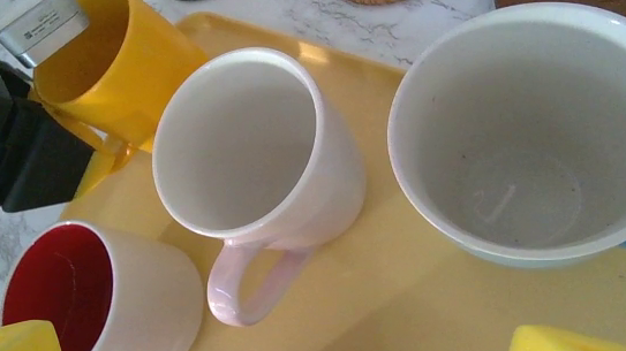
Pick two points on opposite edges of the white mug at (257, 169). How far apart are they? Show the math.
Physical size ≈ 11.2 cm
Edge pixels: (209, 62), (302, 270)
Apparent size = √((302 - 209)² + (270 - 62)²) = 228 px
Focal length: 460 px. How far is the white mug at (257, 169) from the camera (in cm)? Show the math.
Distance from the camera = focal length · physical size / apparent size = 460 · 11.2 / 228 = 22.6 cm
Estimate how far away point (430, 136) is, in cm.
18.1
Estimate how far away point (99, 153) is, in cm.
27.0
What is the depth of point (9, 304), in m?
0.248
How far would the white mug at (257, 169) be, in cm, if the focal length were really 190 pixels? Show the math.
Distance from the camera = focal length · physical size / apparent size = 190 · 11.2 / 228 = 9.3 cm
